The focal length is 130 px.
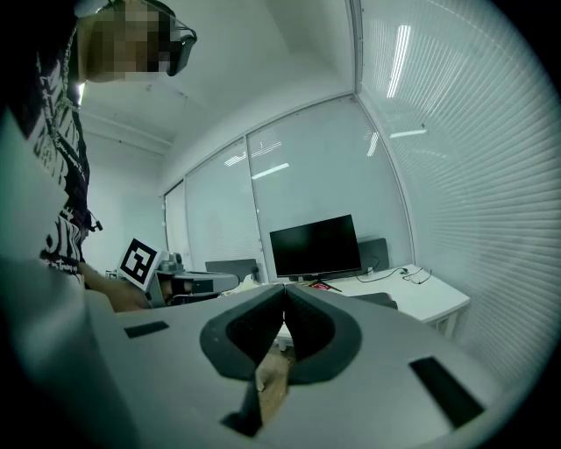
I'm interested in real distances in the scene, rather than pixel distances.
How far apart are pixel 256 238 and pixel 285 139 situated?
99.8 centimetres

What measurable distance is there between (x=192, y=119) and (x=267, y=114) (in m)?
1.838

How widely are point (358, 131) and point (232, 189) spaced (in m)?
1.362

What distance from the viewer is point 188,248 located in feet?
5.598

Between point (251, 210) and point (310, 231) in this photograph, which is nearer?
point (310, 231)

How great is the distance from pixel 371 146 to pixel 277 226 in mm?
1059

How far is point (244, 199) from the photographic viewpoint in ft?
4.325

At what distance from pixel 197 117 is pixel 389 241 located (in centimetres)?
327.2

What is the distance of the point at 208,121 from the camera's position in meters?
1.660

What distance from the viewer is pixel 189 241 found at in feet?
5.634

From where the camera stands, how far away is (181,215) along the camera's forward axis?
1859mm

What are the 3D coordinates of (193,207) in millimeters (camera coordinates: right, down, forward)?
(-1294, -210, 1693)

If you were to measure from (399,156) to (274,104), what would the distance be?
136.1 centimetres

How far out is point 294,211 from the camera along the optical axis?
3.682ft

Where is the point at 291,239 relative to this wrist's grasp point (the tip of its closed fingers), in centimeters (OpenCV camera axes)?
(6.9, 7.8, 84.9)

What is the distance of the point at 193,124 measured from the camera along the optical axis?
184.4cm

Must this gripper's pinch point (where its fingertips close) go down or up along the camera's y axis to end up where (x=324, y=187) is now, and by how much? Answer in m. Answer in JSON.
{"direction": "up", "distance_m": 0.334}

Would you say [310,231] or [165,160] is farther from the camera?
[165,160]

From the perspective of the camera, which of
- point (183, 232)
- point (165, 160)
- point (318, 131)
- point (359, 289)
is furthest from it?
point (165, 160)

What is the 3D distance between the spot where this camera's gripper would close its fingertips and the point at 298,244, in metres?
0.841

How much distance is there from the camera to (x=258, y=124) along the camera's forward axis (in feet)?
4.150

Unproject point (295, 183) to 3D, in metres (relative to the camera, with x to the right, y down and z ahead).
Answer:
(0.112, -0.332, 1.122)

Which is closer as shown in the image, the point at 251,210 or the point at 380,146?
the point at 380,146

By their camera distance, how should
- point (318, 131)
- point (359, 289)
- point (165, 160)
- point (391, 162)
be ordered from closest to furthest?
point (359, 289) < point (391, 162) < point (318, 131) < point (165, 160)

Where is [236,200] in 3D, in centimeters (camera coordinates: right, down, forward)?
(-50.1, -23.1, 136.5)

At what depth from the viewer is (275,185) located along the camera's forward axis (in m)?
1.196

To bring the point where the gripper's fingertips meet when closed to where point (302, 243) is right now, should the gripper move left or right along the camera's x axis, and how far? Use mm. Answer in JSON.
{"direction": "right", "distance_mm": 147}
